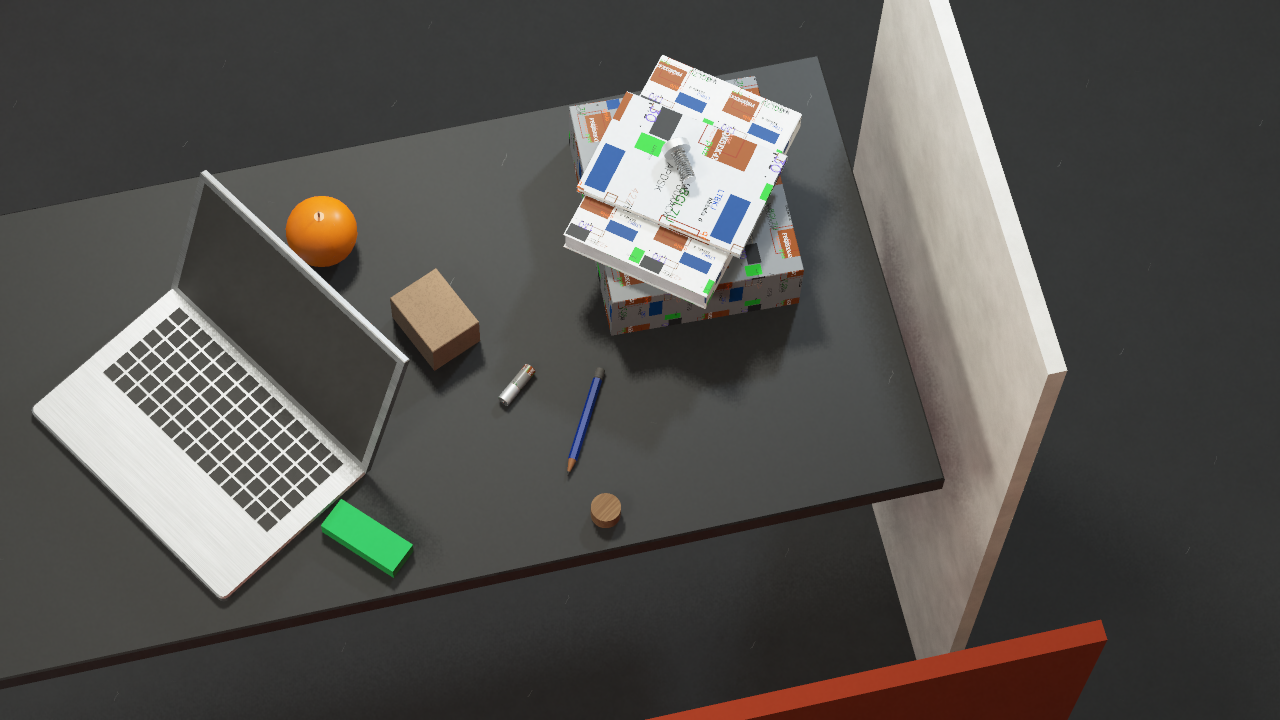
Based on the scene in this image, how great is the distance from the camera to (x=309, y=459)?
10.560 feet

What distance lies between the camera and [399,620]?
4027 mm

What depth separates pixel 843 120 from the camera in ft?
14.302

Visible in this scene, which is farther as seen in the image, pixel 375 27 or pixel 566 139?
pixel 375 27

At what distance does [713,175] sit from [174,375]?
2.051 feet

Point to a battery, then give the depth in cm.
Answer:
[516,384], 325.9 cm

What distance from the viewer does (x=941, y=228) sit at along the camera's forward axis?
3345 mm

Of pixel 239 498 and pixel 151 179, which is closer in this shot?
pixel 239 498

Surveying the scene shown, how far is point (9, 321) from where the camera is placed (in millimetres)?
3293

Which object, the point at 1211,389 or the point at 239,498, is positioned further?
the point at 1211,389

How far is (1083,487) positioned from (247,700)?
3.859 ft

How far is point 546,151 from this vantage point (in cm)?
339.5

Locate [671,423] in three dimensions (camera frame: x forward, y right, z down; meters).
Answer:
(3.259, 0.034, 0.069)

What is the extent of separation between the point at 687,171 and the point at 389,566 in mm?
530

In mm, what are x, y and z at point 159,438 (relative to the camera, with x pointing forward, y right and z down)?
(3226, -518, 85)

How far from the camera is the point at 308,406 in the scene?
322.8cm

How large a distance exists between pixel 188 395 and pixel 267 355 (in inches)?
3.86

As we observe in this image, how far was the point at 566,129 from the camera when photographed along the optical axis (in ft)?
11.179

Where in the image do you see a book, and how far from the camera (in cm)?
[659, 186], 324.0 cm
